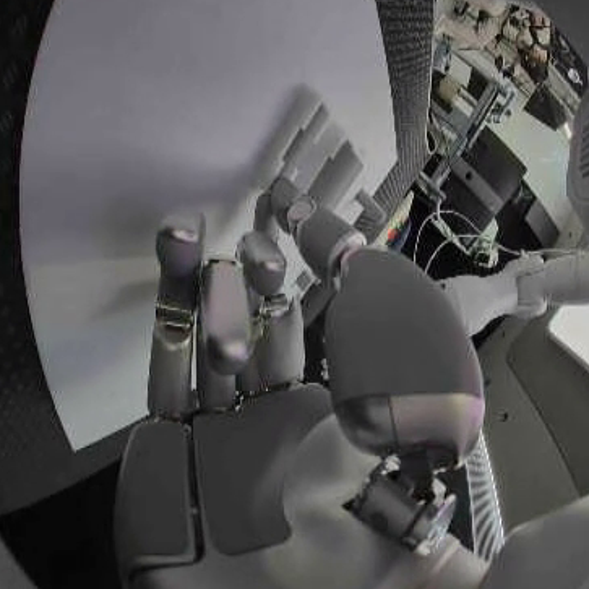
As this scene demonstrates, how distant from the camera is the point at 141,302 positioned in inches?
4.44

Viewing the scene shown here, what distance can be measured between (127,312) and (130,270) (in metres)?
0.027

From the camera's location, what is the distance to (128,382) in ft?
0.487

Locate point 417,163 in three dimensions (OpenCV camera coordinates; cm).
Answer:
(30.4, -25.2, 43.7)

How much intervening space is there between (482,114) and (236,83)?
4.545ft

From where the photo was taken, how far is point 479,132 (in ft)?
2.578

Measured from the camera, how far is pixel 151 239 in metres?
0.095

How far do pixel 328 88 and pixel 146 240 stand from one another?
0.127 metres

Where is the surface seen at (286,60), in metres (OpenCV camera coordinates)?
(-0.005, -0.089, 0.079)

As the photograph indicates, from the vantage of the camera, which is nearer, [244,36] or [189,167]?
[244,36]

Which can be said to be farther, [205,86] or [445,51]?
[445,51]

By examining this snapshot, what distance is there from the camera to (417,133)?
0.986 ft

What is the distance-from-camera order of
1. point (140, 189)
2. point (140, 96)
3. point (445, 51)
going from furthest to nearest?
point (445, 51), point (140, 189), point (140, 96)

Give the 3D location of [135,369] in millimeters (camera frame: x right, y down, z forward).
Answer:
(-127, 52, 146)

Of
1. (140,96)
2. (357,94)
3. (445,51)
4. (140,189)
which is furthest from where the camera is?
(445,51)

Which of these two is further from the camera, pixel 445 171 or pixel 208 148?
pixel 445 171

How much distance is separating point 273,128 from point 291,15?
50 mm

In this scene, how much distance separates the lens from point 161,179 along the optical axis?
7.9 cm

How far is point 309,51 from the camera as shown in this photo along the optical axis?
8.1 cm

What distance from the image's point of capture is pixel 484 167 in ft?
2.644

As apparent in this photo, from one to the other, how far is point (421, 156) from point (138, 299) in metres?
0.577

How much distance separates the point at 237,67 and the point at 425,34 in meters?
0.208

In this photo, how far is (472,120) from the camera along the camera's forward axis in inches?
28.40
